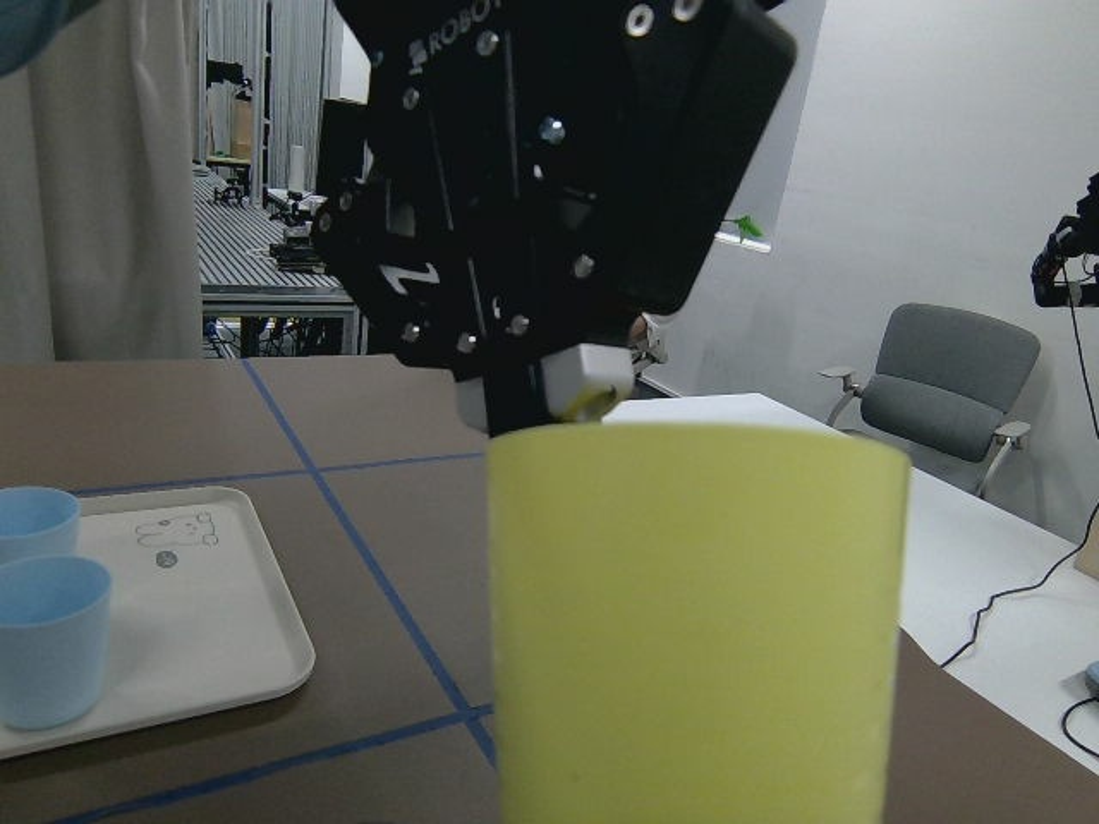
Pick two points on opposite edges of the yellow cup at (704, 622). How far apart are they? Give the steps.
True size ≈ 6.9 cm
Opposite edges: (493, 622), (898, 622)
Size in the image = 898 - 493 = 405 px
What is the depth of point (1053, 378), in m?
2.330
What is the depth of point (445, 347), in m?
0.205
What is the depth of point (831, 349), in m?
2.975
